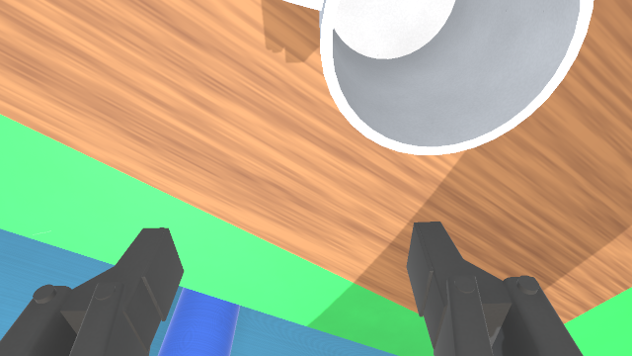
<question>Is the pointing axis of your fingers within 3 centimetres of the mug? Return JSON.</question>
<answer>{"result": false}</answer>
<question>Does the point at (x=603, y=236) lie closer than 20 centimetres to the tips of the claw? Return JSON.</question>
<answer>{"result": false}</answer>
<question>Tell me the sideways distance I'd have to cover to line up with the point at (x=416, y=202). Use centimetres. Return JSON. Use signs: + is left.</question>
<answer>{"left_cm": -7.4}</answer>
<question>Which way is the point at (x=619, y=241) from the gripper, left or right? Return JSON.</question>
<answer>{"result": "right"}</answer>
<question>So how far away from us is the mug in this picture, in centimetres? Return JSON.</question>
<answer>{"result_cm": 14.9}</answer>
